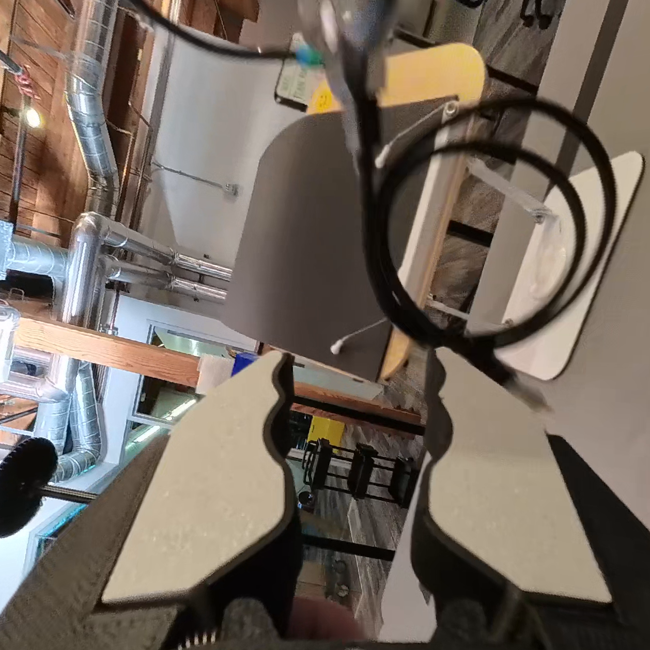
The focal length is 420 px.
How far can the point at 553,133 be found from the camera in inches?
23.18

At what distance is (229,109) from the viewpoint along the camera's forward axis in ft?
15.690

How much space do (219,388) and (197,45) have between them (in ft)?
1.248

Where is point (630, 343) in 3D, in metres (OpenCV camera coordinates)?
(0.250, 0.019, 0.318)

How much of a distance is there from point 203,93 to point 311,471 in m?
4.063

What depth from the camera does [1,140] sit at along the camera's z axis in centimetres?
354.1

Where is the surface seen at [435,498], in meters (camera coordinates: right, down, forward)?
(0.020, 0.032, 0.070)

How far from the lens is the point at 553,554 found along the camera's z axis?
0.191ft

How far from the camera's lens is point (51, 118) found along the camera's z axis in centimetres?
405.4

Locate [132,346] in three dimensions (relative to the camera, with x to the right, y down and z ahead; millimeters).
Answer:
(-1222, 192, 2818)

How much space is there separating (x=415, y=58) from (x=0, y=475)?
1.920 metres

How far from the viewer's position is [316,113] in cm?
56.0

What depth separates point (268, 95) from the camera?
4.785m

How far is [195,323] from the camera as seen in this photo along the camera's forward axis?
163.82 inches

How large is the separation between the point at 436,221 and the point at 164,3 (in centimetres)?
525.9

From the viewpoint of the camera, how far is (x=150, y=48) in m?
4.526
